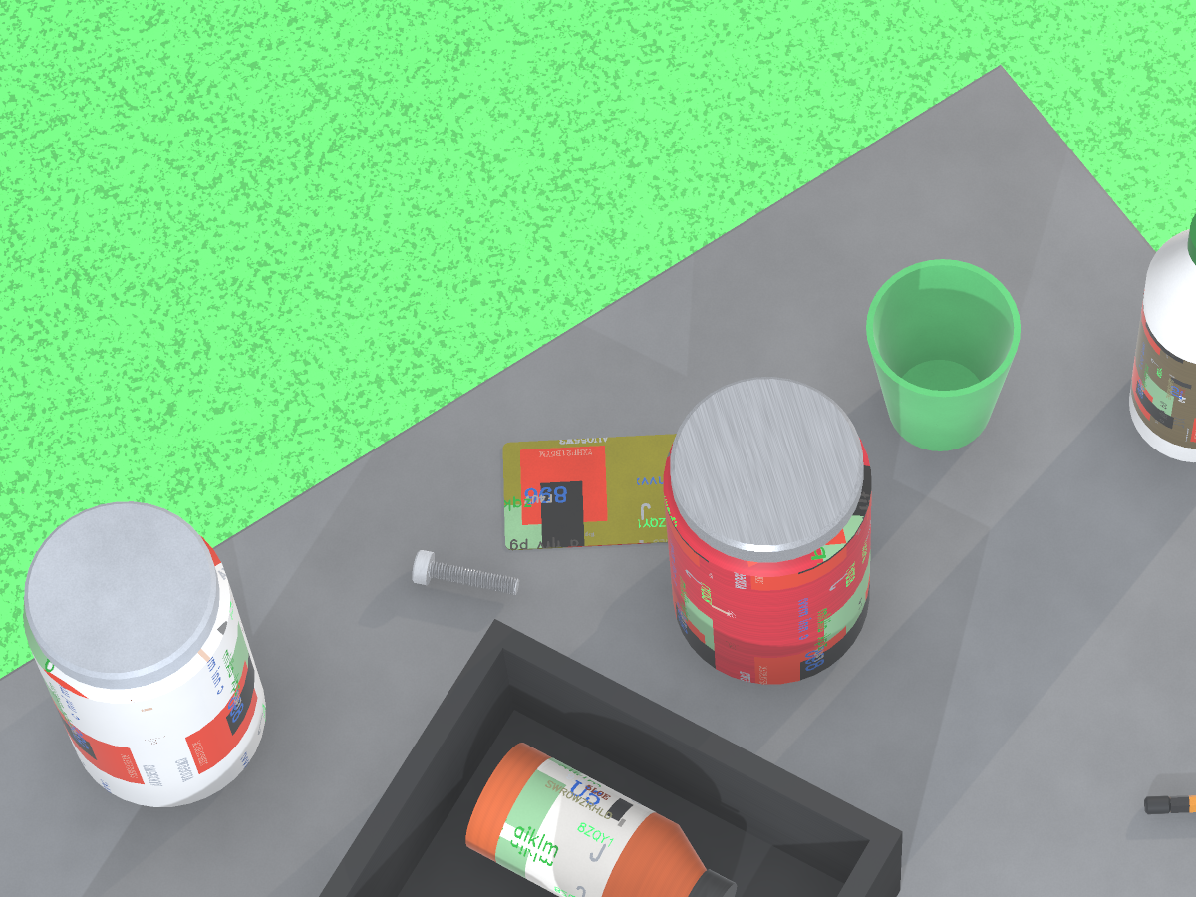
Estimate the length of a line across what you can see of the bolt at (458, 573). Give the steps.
Actual size ≈ 4.8 cm
Endpoints: (414, 565), (518, 586)
Size in pixels = sqrt((518 - 414)^2 + (586 - 565)^2) = 106 px
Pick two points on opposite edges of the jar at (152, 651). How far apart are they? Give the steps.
Actual size ≈ 8.6 cm
Endpoints: (47, 686), (241, 622)
Size in pixels = sqrt((241 - 47)^2 + (686 - 622)^2) = 204 px
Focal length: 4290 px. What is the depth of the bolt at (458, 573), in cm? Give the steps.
Distance = focal length * actual size / size in pixels = 4290 * 4.8 / 106 = 194.3 cm
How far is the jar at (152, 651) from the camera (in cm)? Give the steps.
Distance = focal length * actual size / size in pixels = 4290 * 8.6 / 204 = 180.9 cm
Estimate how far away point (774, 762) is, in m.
1.898
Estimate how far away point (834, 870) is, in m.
1.861
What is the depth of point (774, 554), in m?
1.787
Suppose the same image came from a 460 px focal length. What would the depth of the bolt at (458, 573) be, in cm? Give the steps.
Distance = focal length * actual size / size in pixels = 460 * 4.8 / 106 = 20.8 cm
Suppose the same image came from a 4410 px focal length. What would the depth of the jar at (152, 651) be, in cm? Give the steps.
Distance = focal length * actual size / size in pixels = 4410 * 8.6 / 204 = 185.9 cm
